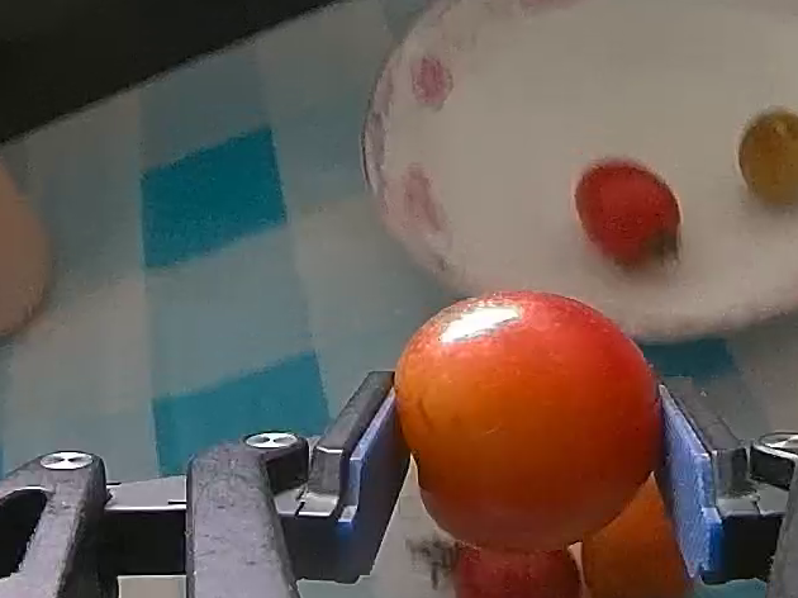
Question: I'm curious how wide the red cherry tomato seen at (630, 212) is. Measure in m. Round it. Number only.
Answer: 0.03

